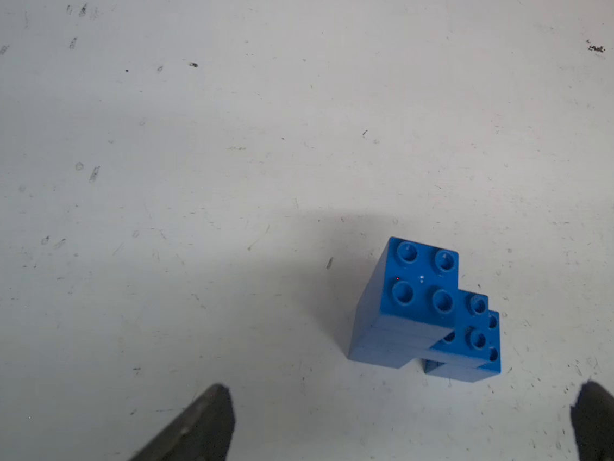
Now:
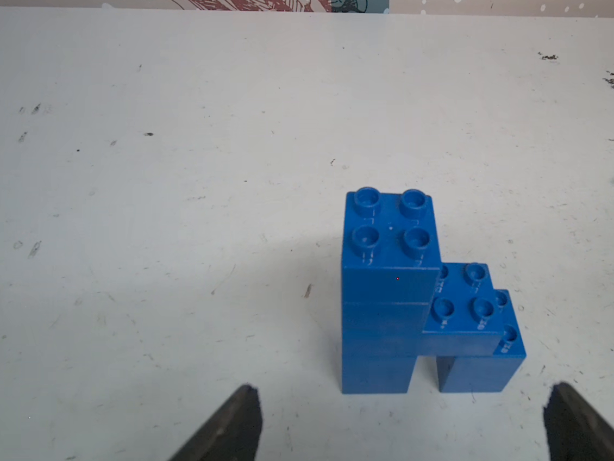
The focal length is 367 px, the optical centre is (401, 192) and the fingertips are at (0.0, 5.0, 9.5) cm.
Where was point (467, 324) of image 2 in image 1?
[462, 349]
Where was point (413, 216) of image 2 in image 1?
[441, 274]
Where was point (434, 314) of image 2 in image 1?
[439, 341]
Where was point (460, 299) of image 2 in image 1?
[460, 327]
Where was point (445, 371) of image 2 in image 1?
[433, 364]
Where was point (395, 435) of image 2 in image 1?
[385, 400]
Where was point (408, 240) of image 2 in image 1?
[435, 303]
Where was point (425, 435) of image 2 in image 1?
[407, 405]
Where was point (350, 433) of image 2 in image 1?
[351, 391]
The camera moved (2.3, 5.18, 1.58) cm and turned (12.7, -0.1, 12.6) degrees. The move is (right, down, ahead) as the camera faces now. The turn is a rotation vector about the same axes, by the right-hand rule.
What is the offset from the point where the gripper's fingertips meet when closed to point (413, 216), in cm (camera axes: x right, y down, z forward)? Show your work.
In image 1: (441, 274)
Lens distortion: small
Corrected for the turn = (441, 274) rotated by (-12.7, 0.1, -12.6) degrees = (472, 353)
Shift in y = 353 - 216 = 137 px
Pixels from centre = 353 - 192 = 161 px
Depth = (focal length * move down - pixels from centre * move ahead) / shift = (367 * 5.18 - 161 * 1.58) / 137 = (1901.06 - 254.38) / 137 = 1646.68 / 137 = 12.0 cm
Right of the camera = (x - centre x) * depth / focal length = (413 - 401) * 12.0 / 367 = 0.4 cm
Down from the camera = (y - centre y) * depth / focal length = (216 - 192) * 12.0 / 367 = 0.8 cm
From the fingertips = (right, down, depth) - fingertips = (0.4, 0.8, 12.0) - (0.0, 5.0, 9.5) = (0.4, -4.2, 2.5) cm
Between the fingers? no
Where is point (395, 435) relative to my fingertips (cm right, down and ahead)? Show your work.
In image 1: (385, 400)
Lens distortion: small
Corrected for the turn = (385, 400) rotated by (-12.7, 0.1, -12.6) degrees = (447, 523)
Shift in y = 523 - 435 = 88 px
Pixels from centre = 523 - 192 = 331 px
Depth = (focal length * move down - pixels from centre * move ahead) / shift = (367 * 5.18 - 331 * 1.58) / 88 = (1901.06 - 522.98) / 88 = 1378.08 / 88 = 15.7 cm
Right of the camera: about -0.2 cm
Down from the camera: about 9.7 cm
From the fingertips = (right, down, depth) - fingertips = (-0.2, 9.7, 15.7) - (0.0, 5.0, 9.5) = (-0.2, 4.7, 6.2) cm
Between the fingers? no
